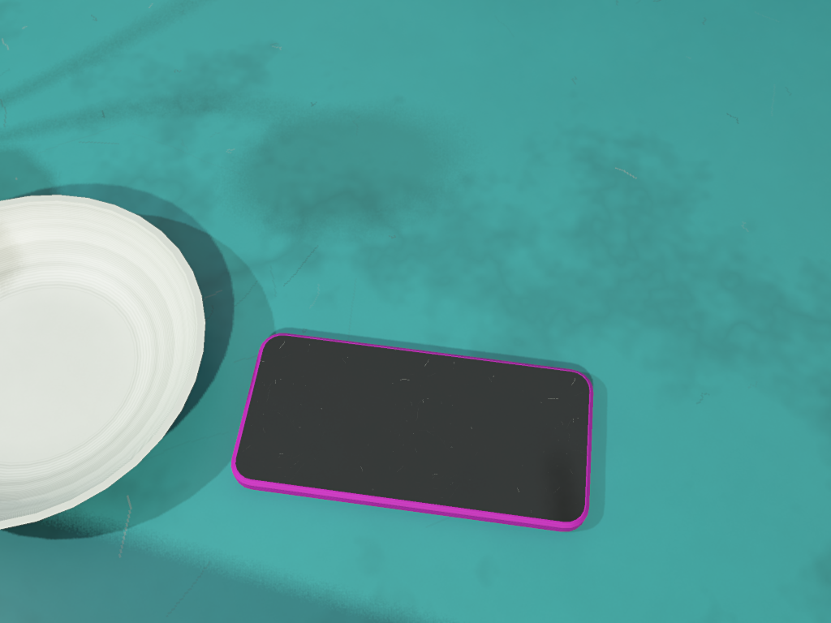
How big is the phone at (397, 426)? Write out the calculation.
Physical size ~ 14.1 cm
Edges: (245, 406), (591, 453)
Apparent size = sqrt((591 - 245)**2 + (453 - 406)**2) = 349 px
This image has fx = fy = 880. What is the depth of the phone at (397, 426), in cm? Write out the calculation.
Distance from the camera = focal length * physical size / apparent size = 880 * 14.1 / 349 = 35.6 cm
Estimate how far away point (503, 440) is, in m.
0.35
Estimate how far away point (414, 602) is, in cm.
32.9
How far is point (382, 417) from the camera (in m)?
0.36
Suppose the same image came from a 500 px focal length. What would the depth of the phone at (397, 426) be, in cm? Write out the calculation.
Distance from the camera = focal length * physical size / apparent size = 500 * 14.1 / 349 = 20.2 cm
